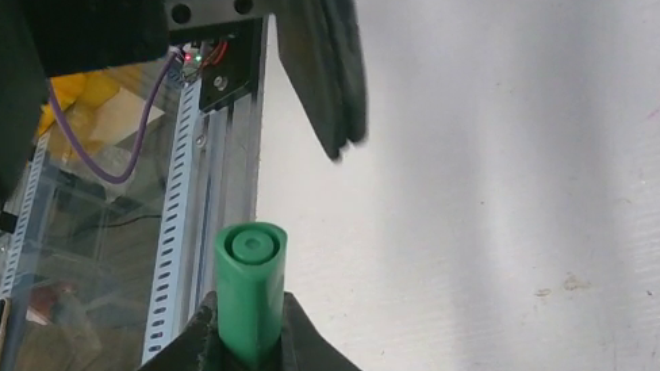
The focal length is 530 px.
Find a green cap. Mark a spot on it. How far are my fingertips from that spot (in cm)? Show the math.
Where the fingertips would meet: at (252, 306), depth ~ 14.9 cm
Green cap: at (250, 249), depth ~ 8.6 cm
Forward = object depth - fingertip depth = 8.6 - 14.9 = -6.3 cm
Right of the fingertips ~ 0.0 cm
Down from the fingertips ~ -1.7 cm
Distance = sqrt(forward**2 + right**2 + down**2) = sqrt((-6.3)**2 + 0.0**2 + (-1.7)**2) = 6.5 cm
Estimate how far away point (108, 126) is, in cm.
68.0
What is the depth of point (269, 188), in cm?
39.9
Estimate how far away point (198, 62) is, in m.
0.548
